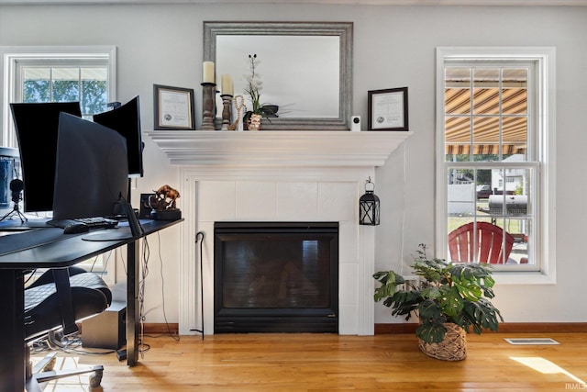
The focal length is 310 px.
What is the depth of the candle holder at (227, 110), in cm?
223.4
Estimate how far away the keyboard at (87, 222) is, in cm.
168.4
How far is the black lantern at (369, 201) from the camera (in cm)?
222.1
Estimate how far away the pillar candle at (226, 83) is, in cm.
217.0
